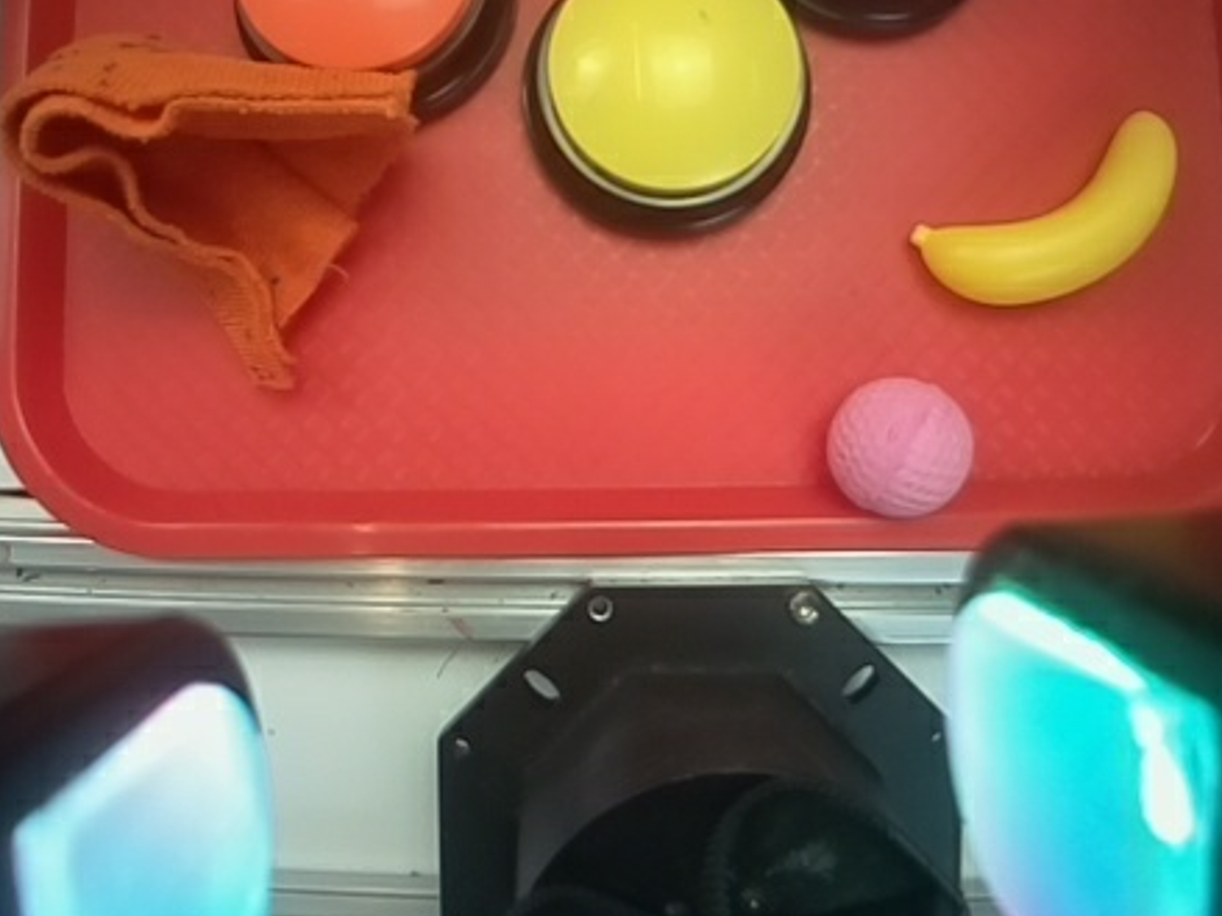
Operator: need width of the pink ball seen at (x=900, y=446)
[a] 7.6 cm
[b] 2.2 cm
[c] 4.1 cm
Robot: [c] 4.1 cm
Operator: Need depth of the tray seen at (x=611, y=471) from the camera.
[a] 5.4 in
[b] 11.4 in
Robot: [b] 11.4 in
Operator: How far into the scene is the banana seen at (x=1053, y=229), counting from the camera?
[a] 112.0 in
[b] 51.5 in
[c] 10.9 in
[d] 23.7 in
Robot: [c] 10.9 in
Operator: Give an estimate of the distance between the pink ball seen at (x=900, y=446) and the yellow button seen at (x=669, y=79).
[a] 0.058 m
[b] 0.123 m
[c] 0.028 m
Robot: [b] 0.123 m
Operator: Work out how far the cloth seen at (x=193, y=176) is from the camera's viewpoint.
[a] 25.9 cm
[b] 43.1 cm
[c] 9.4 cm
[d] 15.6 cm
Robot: [a] 25.9 cm
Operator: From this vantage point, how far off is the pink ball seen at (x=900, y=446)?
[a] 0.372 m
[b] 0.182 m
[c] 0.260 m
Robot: [c] 0.260 m
